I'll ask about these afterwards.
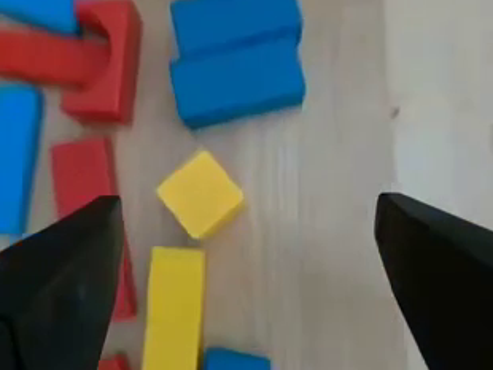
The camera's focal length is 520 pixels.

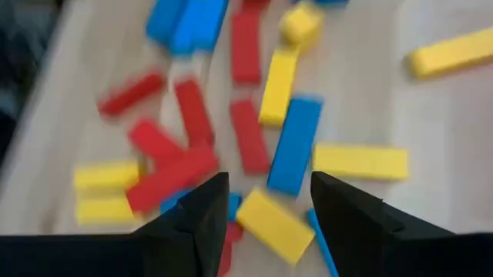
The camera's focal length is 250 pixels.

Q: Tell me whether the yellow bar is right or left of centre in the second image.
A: left
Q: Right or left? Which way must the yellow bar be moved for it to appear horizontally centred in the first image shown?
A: right
